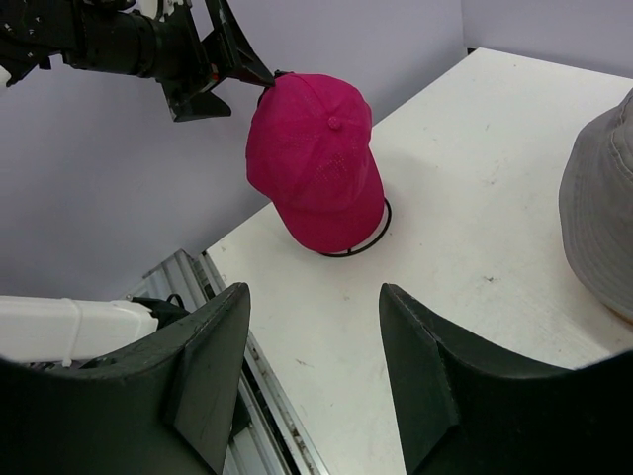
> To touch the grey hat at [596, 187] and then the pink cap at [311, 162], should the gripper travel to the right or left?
Left
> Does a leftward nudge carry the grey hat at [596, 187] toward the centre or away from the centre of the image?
Toward the centre
